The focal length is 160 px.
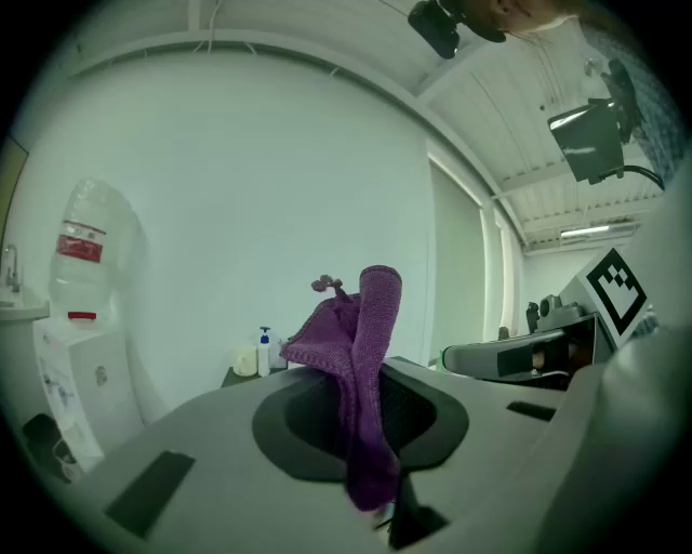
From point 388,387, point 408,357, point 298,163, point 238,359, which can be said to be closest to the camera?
point 388,387

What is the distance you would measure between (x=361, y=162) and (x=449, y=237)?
1.171 metres

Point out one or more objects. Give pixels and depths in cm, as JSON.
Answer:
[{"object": "cloth", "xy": [359, 374], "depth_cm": 8.2}]

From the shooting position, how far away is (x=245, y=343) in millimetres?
552

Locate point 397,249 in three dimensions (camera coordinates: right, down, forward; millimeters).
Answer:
(281, -162, 915)

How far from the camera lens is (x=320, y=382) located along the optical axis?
0.073 meters

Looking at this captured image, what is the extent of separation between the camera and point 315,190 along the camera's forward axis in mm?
710

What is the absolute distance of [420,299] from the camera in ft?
3.232

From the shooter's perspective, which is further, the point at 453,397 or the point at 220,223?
the point at 220,223

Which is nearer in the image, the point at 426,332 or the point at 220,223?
the point at 220,223

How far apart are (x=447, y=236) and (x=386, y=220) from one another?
0.957 meters

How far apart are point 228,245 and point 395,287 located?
676 mm

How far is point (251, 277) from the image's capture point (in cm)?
57.9

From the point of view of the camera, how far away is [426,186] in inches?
43.41

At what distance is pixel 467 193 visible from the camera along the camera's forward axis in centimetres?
182.4

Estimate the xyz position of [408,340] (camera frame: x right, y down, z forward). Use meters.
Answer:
(0.361, 0.384, 0.925)

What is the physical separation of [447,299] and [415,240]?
2.581 feet

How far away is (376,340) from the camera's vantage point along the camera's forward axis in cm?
9.0
